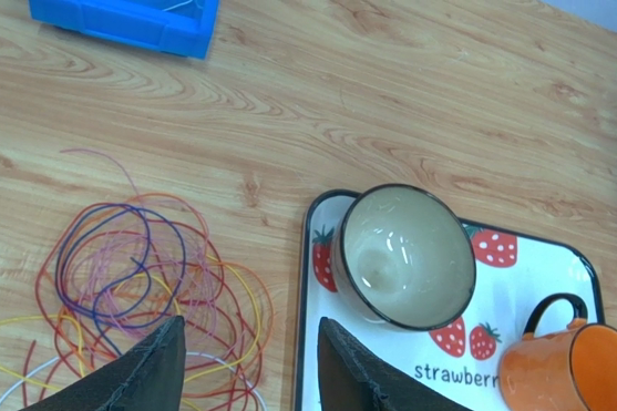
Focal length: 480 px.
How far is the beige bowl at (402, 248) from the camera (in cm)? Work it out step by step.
Physical size: about 12.1 cm
Edge pixels: (391, 322), (420, 189)
Size in pixels = sqrt((420 - 391)^2 + (322 - 189)^2) = 136 px
Distance from the camera = focal length * physical size / size in pixels = 480 * 12.1 / 136 = 42.7 cm
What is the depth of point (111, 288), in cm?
38.5
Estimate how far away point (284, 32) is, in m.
0.52
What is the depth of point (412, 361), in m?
0.45
